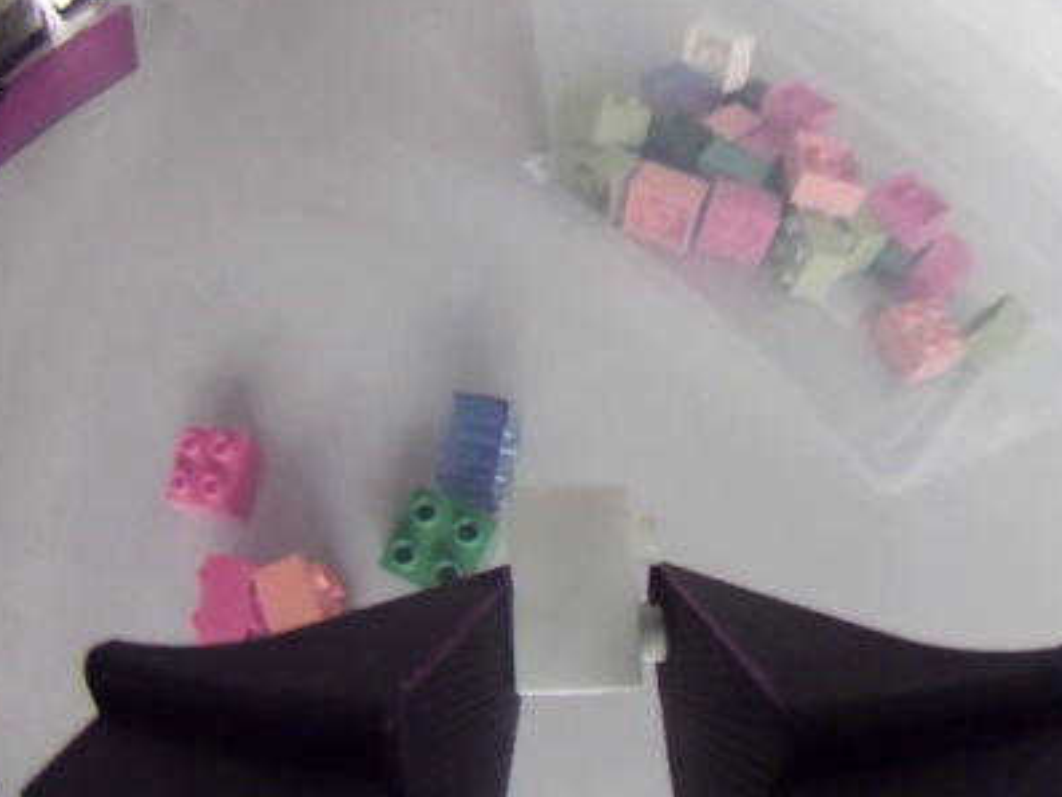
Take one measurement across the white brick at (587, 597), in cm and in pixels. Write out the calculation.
Physical span ≈ 3.5 cm
Edges: (582, 487), (592, 690)
Span in the image = √((592 − 582)² + (690 − 487)²) = 203 px
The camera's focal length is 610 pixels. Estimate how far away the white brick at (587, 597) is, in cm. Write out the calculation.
Distance = focal length × physical span ÷ span in the image = 610 × 3.5 ÷ 203 = 10.5 cm
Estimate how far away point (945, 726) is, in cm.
3.8
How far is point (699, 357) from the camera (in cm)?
25.6
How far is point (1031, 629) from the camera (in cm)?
21.2
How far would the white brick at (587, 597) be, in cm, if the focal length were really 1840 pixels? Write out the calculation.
Distance = focal length × physical span ÷ span in the image = 1840 × 3.5 ÷ 203 = 31.7 cm
